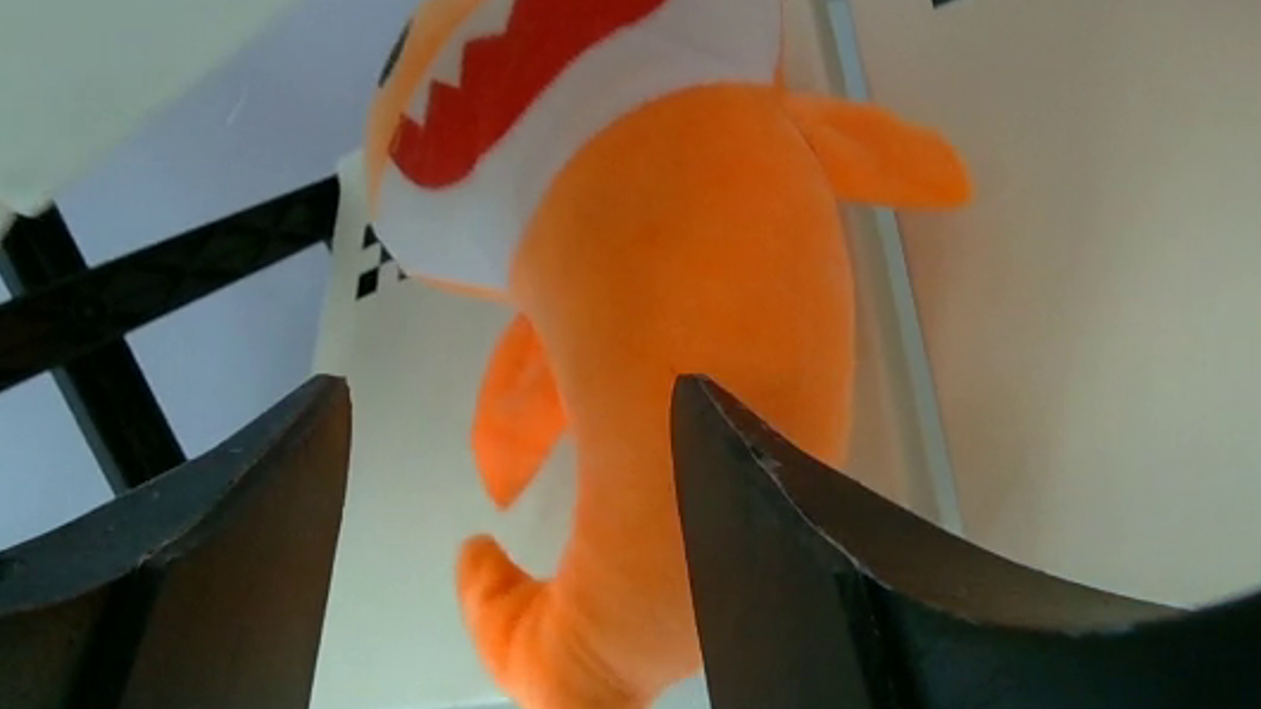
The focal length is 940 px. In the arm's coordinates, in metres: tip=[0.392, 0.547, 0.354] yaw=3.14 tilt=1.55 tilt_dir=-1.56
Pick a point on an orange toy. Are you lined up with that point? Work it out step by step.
Orange toy: pixel (593, 153)
Going straight down, the gripper lands at: (662, 481)
Gap right in the image ~ 0.006 m, ignoring height (the point only appears left of the landing spot because of the viewpoint)
Gap up in the image ~ 0.065 m
Image right, in the arm's axes = (cos(yaw), sin(yaw)) = (cos(3.14), sin(3.14)) = (-1.000, 0.002)
Image up, in the arm's axes = (-sin(yaw), cos(yaw)) = (-0.002, -1.000)
Move = gap right * image right + gap up * image up = 0.006 * (-1.000, 0.002) + 0.065 * (-0.002, -1.000) = (-0.006, -0.065) m
Target = tip + move = (0.392, 0.547) + (-0.006, -0.065) = (0.386, 0.482) m
Length of the move = sqrt((-0.006)**2 + (-0.065)**2) = 0.065 m
Lined up (within 0.02 m)? 0.065 >= 0.02, so no
